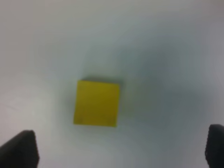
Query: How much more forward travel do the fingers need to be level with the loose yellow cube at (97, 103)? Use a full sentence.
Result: The forward offset of the loose yellow cube at (97, 103) from the gripper's fingertips along the tool axis is 67 mm.
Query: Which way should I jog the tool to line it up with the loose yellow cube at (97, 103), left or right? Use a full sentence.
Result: To line up with the loose yellow cube at (97, 103), the gripper must shift left.
